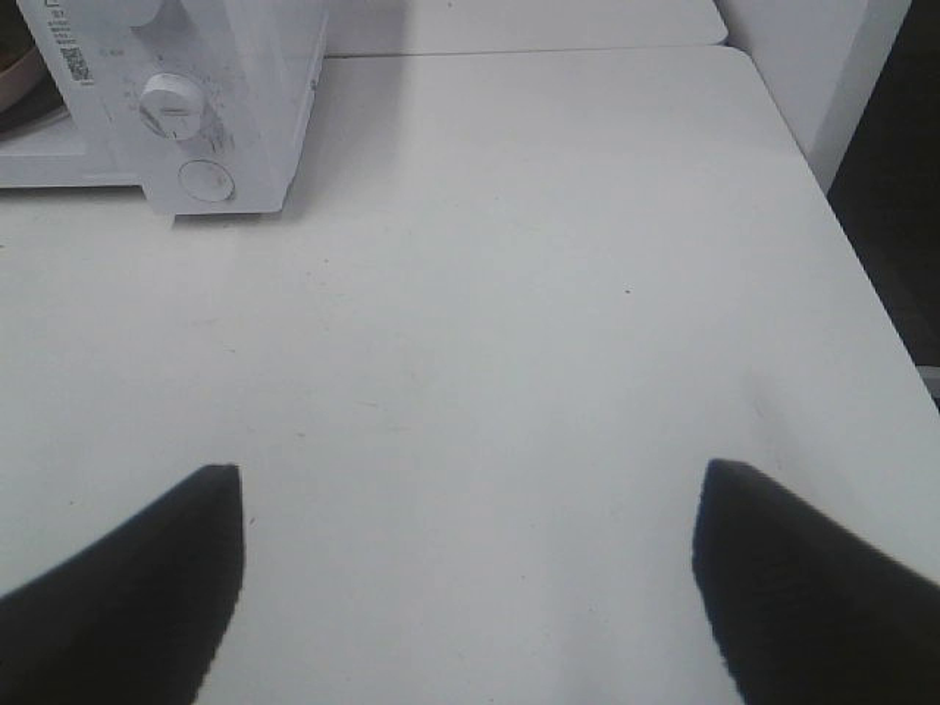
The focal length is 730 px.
Hey, is the round button near (x=207, y=182) within 1000mm of your fingertips right now? Reply YES or NO.
Answer:
YES
